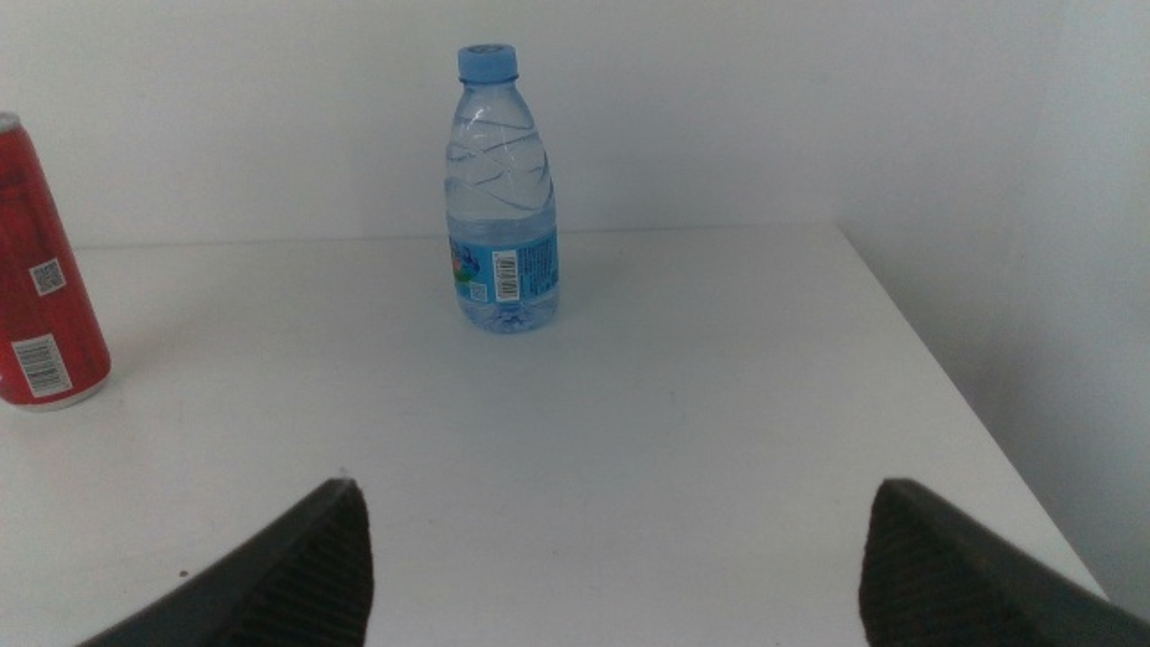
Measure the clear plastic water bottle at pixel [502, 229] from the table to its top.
about 6.4 in

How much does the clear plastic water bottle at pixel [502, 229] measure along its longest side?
about 6.5 in

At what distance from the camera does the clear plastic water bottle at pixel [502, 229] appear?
about 18.5 in

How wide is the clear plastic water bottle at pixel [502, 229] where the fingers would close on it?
about 2.5 in

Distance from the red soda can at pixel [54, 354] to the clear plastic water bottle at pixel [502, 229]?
about 9.8 in

